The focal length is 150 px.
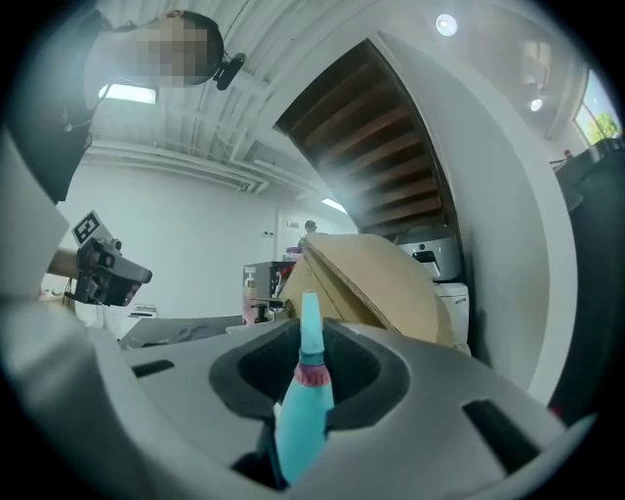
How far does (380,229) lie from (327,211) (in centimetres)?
162.9

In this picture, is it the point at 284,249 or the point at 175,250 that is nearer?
the point at 175,250

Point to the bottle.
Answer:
[303, 415]

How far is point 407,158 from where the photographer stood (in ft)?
4.120

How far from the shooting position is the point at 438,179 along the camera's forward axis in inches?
46.46

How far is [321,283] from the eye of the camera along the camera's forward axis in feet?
0.812

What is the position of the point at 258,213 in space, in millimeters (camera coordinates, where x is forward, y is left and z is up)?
(2483, 970, 616)

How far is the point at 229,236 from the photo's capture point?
2147 millimetres

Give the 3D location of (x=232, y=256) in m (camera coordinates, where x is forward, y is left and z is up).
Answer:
(2.149, 1.260, -0.128)

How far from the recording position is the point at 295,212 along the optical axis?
2.939 metres

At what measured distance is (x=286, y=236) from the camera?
2759 mm

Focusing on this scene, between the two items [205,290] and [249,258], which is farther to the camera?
[249,258]

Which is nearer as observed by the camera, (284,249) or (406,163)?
(406,163)

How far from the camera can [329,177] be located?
1.754 metres

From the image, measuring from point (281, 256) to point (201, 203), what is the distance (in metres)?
1.604

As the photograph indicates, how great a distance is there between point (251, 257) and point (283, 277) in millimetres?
1825

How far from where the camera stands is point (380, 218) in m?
1.927

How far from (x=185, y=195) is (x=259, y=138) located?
4.797ft
